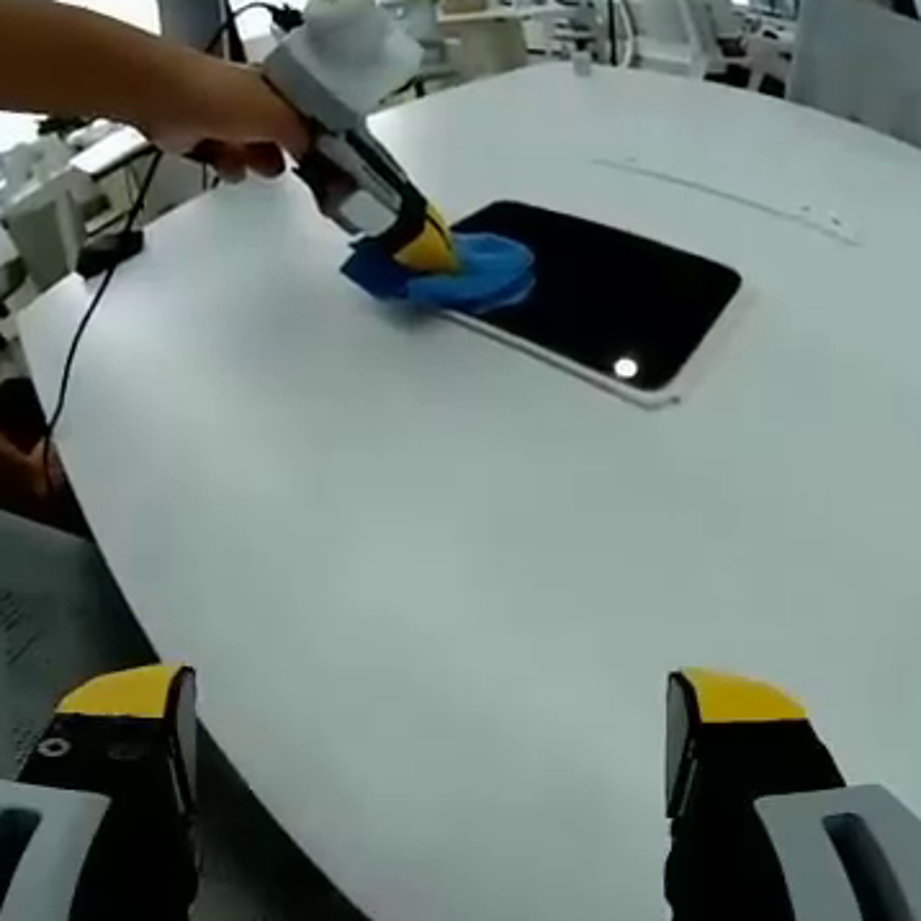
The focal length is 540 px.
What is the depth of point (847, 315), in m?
0.277
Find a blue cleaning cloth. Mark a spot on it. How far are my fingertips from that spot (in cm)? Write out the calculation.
Where the fingertips would meet: pixel (444, 651), depth ≈ 12.8 cm
Blue cleaning cloth: pixel (495, 266), depth ≈ 34.2 cm
Forward = object depth − fingertip depth = 34.2 − 12.8 = 21.4 cm
Right of the fingertips ≈ 5.2 cm
Down from the fingertips ≈ -16.3 cm
Distance = √(forward² + right² + down²) = √(21.4² + 5.2² + (-16.3)²) = 27.4 cm
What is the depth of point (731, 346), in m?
0.279
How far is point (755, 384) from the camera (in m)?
0.255
